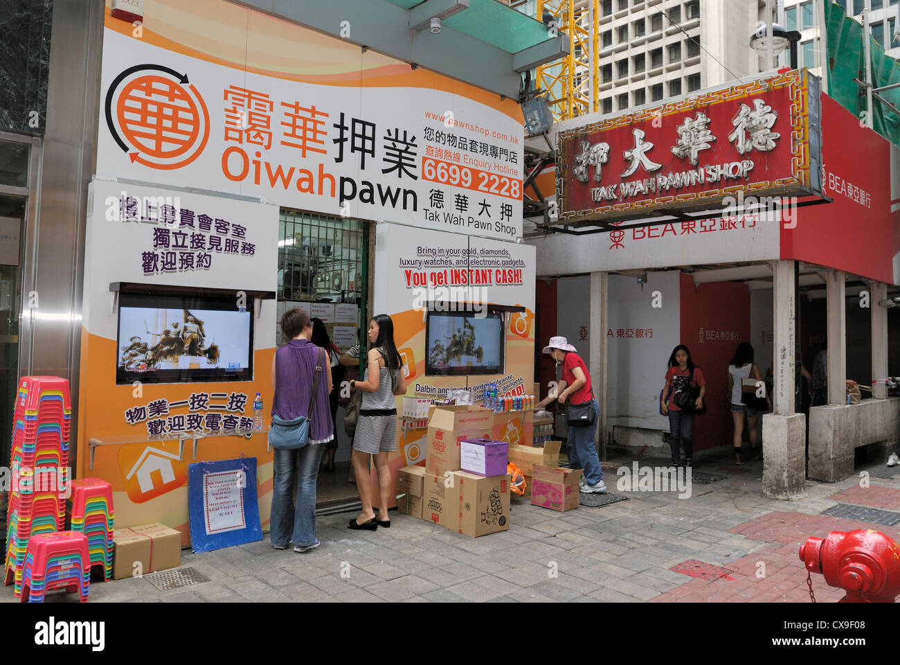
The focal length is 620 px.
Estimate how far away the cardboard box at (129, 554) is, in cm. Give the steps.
Endpoints: (128, 528), (128, 577)
Actual span ~ 36.2 cm
Span in pixels = 577 - 528 = 49 px
Depth = focal length * actual span / span in pixels = 620 * 36.2 / 49 = 458.0 cm
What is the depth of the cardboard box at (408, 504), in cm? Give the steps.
Endpoints: (397, 505), (422, 505)
Actual span ~ 26.6 cm
Span in pixels = 422 - 397 = 25 px
Depth = focal length * actual span / span in pixels = 620 * 26.6 / 25 = 659.7 cm
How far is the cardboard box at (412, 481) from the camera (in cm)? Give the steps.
Endpoints: (412, 465), (412, 495)
Actual span ~ 31.8 cm
Span in pixels = 495 - 465 = 30 px
Depth = focal length * actual span / span in pixels = 620 * 31.8 / 30 = 657.2 cm
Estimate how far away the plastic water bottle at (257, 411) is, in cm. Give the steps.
Endpoints: (257, 392), (257, 430)
Actual span ~ 34.7 cm
Span in pixels = 430 - 392 = 38 px
Depth = focal length * actual span / span in pixels = 620 * 34.7 / 38 = 566.2 cm
